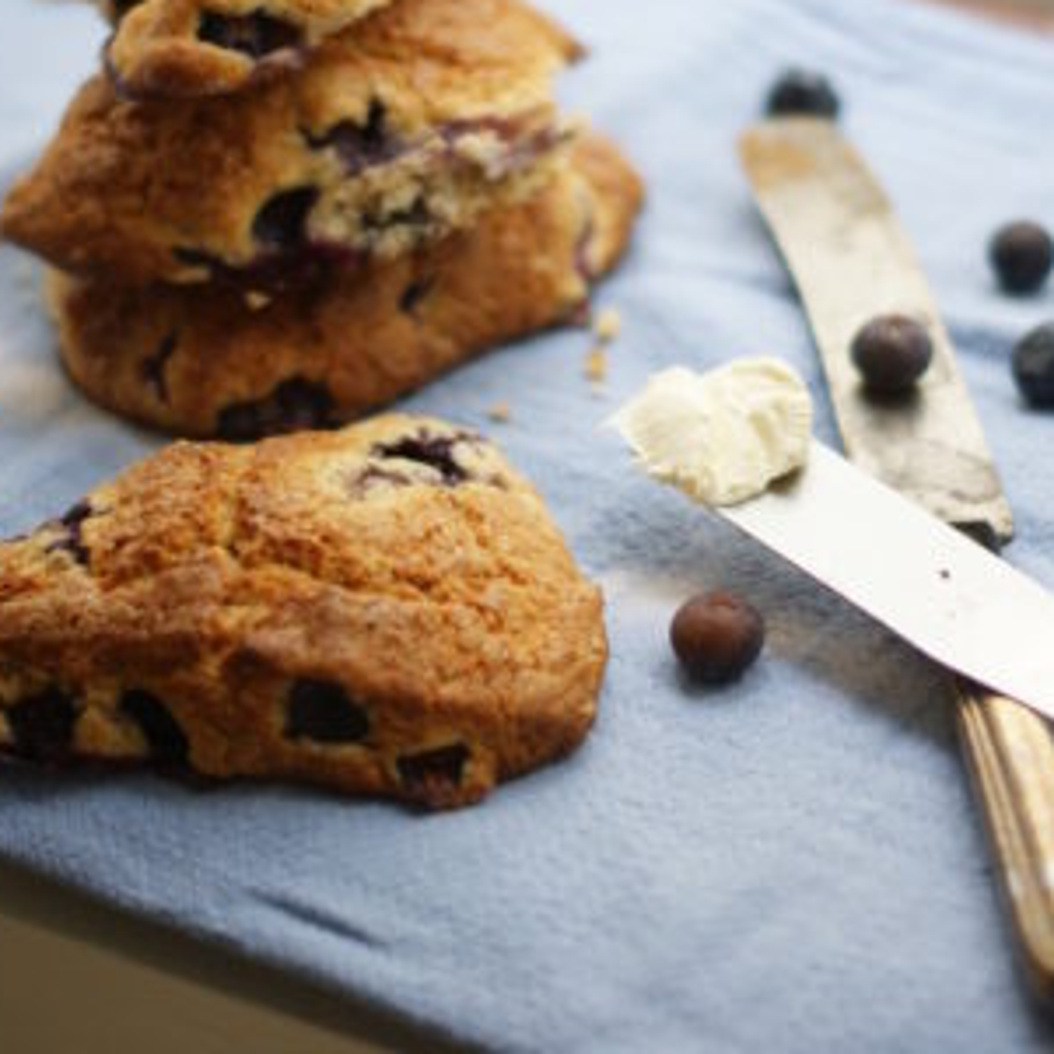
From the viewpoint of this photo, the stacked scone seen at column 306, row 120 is 53 centimeters away.
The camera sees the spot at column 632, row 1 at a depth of 67 centimeters.
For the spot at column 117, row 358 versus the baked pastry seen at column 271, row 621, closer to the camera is the baked pastry seen at column 271, row 621.
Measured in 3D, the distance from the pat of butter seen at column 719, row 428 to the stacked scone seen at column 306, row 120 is 8 centimeters.
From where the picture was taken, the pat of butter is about 51 centimeters away.
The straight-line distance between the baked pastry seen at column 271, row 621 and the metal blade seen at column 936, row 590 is 10 centimeters.
